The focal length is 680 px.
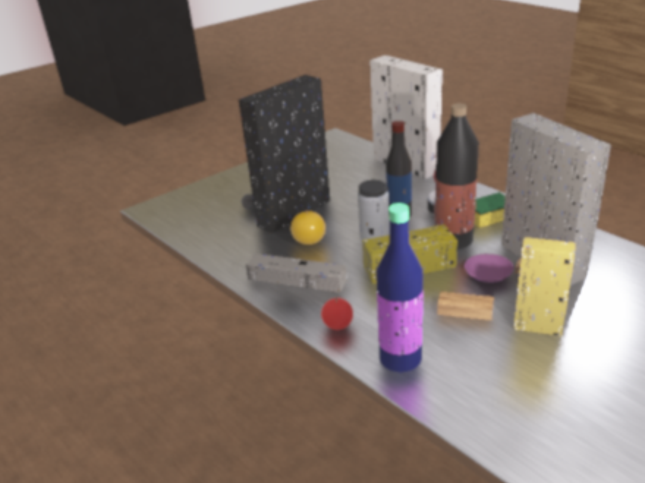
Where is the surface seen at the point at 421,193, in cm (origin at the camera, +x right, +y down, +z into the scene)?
(25.1, -12.1, 172.2)

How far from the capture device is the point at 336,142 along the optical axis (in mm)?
2033

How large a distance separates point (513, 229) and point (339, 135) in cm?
79.1

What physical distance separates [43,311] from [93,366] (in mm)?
431

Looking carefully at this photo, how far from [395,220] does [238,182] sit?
0.885 metres

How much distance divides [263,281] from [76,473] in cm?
91.6

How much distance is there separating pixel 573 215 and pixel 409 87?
0.610 metres

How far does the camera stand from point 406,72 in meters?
1.694

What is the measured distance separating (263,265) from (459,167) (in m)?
0.450

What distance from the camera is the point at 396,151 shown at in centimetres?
153.8

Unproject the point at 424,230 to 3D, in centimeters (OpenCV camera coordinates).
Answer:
(21.6, -2.4, 143.6)

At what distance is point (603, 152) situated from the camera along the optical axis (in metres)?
1.210

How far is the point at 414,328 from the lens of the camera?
1.124m

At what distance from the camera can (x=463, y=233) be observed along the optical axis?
1.470 meters

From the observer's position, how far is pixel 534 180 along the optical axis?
133.3cm

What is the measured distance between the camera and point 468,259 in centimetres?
141.3

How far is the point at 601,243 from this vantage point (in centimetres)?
146.6

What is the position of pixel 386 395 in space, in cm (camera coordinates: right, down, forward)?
(10.6, 25.6, 112.1)
